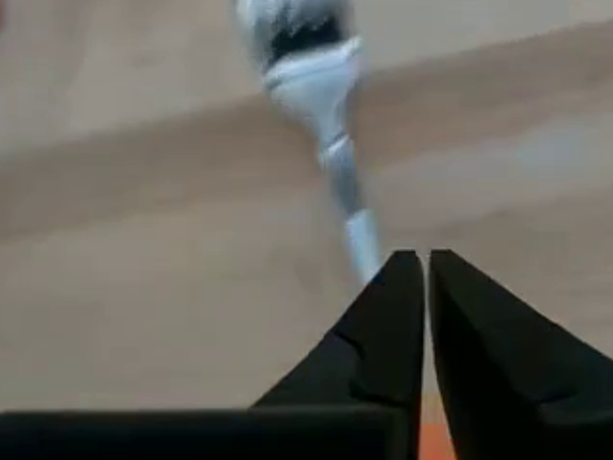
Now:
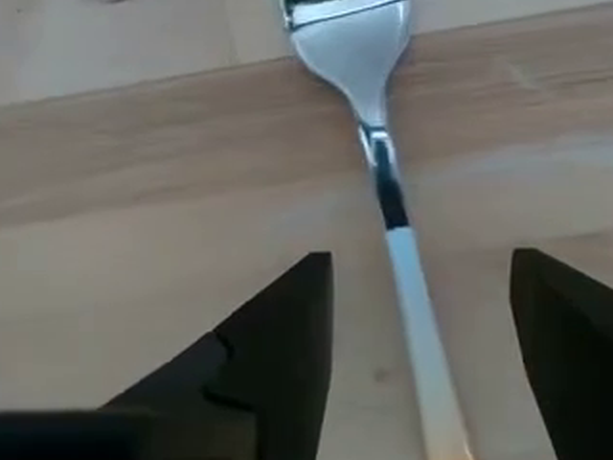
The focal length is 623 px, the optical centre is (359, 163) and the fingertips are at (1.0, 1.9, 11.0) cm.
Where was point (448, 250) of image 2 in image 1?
[400, 228]
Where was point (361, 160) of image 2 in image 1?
[325, 167]
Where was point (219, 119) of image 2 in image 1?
[217, 145]
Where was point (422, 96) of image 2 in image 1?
[374, 116]
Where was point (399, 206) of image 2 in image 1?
[356, 199]
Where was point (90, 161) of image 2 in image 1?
[123, 180]
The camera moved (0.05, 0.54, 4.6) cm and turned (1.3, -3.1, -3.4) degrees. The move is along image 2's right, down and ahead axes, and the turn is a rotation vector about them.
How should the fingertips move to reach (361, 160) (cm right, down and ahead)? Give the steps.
Match in image 1: (325, 167)
Lens distortion: small
With the camera's turn undone = (325, 167) rotated by (-1.3, 3.1, 3.4) degrees = (358, 180)
Parallax in y = 180 - 160 = 20 px
Pixels from centre = 180 - 163 = 17 px
Depth = (focal length · move down - pixels from centre · move ahead) / parallax = (623 · 0.54 - 17 · 4.6) / 20 = (336.42 - 78.2) / 20 = 258.22 / 20 = 12.9 cm
Right of the camera = (x - centre x) · depth / focal length = (361 - 359) · 12.9 / 623 = 0.0 cm
Down from the camera = (y - centre y) · depth / focal length = (160 - 163) · 12.9 / 623 = -0.1 cm
Offset = (right, down, depth) - fingertips = (0.0, -0.1, 12.9) - (1.0, 1.9, 11.0) = (-1.0, -2.0, 1.9) cm
Would the fingertips close on that exact spot? no
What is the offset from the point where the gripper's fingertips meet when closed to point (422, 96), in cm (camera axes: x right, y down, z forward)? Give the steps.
Match in image 1: (374, 116)
Lens distortion: small
With the camera's turn undone = (374, 116) rotated by (-1.3, 3.1, 3.4) degrees = (410, 132)
Parallax in y = 132 - 96 = 36 px
Pixels from centre = 132 - 163 = -31 px
Depth = (focal length · move down - pixels from centre · move ahead) / parallax = (623 · 0.54 - (-31) · 4.6) / 36 = (336.42 - (-142.6)) / 36 = 479.02 / 36 = 13.3 cm
Right of the camera = (x - centre x) · depth / focal length = (422 - 359) · 13.3 / 623 = 1.3 cm
Down from the camera = (y - centre y) · depth / focal length = (96 - 163) · 13.3 / 623 = -1.4 cm
Offset = (right, down, depth) - fingertips = (1.3, -1.4, 13.3) - (1.0, 1.9, 11.0) = (0.3, -3.3, 2.3) cm
Would the fingertips close on that exact spot? no
